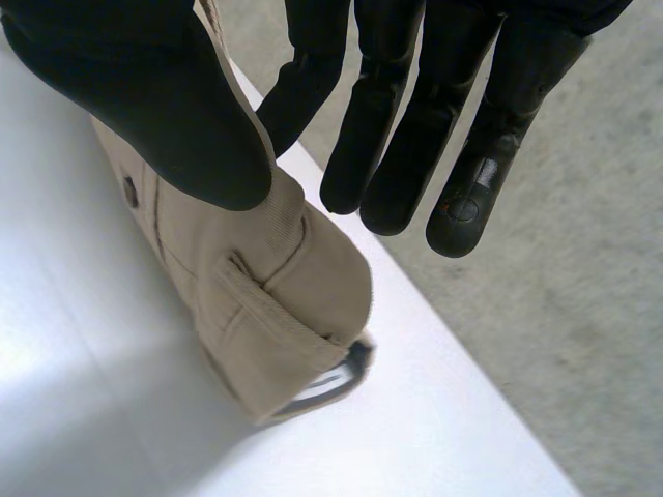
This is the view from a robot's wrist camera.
Comparing how far point (21, 396) and point (412, 275) are from the camera, the nearer is point (21, 396).
Comparing how far point (640, 183) and point (330, 417) are from the camera, the farther is point (640, 183).
The camera's distance to point (555, 471) comes out to 60.0 cm.
The depth of point (612, 467) minus the depth of point (377, 480) comes out to 25.7 cm.
The distance separating point (555, 471) and point (21, 396) is roughly 68.3 cm.
